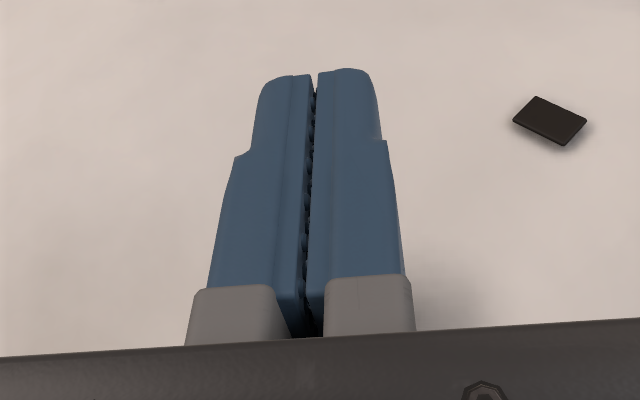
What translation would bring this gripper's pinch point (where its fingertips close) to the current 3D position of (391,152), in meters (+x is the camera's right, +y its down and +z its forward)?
(0.036, -0.013, 0.192)

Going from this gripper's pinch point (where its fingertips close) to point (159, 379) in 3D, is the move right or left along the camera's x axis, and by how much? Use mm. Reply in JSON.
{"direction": "left", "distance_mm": 21}

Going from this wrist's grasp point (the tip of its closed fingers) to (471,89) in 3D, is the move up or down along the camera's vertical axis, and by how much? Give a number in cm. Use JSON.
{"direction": "up", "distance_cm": 5.0}

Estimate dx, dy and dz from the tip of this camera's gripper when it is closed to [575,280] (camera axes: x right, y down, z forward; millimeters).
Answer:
(109, 48, 130)

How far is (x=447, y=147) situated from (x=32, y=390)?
27.2 centimetres

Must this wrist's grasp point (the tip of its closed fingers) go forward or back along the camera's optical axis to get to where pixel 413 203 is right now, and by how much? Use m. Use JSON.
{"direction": "forward", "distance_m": 0.170}

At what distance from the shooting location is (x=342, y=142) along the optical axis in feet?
0.33

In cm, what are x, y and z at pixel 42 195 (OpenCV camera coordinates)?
(-16.4, -0.3, 35.3)

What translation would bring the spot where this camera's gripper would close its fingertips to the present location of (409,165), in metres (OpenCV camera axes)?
(0.045, -0.006, 0.184)

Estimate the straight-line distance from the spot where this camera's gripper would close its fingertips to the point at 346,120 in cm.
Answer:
2.7

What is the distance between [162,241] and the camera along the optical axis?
31.6 centimetres

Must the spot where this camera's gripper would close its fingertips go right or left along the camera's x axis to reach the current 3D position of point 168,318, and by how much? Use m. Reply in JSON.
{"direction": "left", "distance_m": 0.075}

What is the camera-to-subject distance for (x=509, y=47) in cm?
35.3

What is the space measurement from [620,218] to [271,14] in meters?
0.26

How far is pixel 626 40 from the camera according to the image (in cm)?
33.9

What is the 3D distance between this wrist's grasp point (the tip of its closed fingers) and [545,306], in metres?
0.17

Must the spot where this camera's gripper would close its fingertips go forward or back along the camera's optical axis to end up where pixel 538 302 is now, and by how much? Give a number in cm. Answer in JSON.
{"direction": "forward", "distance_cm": 12.8}

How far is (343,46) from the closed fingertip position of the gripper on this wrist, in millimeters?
264

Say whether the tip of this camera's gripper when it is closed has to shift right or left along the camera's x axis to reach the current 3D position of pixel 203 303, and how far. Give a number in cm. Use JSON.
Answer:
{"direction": "left", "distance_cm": 1.8}

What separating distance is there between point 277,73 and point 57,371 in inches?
12.66
